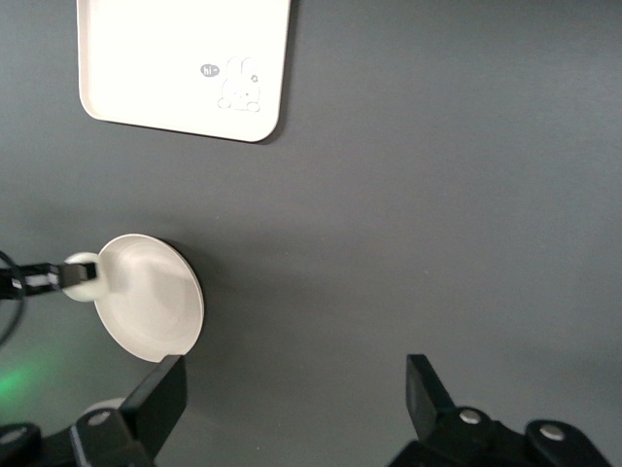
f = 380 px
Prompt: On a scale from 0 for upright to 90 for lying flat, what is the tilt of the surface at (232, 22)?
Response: Roughly 90 degrees.

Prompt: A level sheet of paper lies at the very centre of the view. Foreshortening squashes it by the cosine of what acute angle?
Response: Roughly 21 degrees.

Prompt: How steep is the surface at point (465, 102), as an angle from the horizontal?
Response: Roughly 0 degrees.

